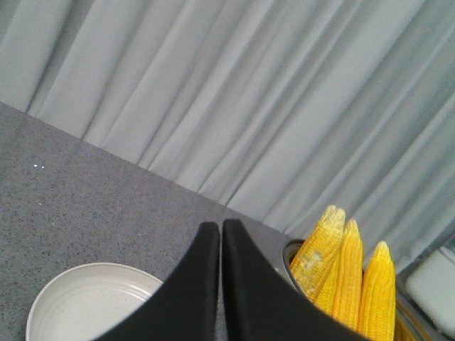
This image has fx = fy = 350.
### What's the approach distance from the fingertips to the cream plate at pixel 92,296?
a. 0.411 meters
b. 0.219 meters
b

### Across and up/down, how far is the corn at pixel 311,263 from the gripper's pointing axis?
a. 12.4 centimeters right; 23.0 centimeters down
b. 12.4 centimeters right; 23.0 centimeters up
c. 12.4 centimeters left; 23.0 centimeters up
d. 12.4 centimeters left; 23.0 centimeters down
a

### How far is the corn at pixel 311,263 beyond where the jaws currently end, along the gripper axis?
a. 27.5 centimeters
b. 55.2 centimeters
a

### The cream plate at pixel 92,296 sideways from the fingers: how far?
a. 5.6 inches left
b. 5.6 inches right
a

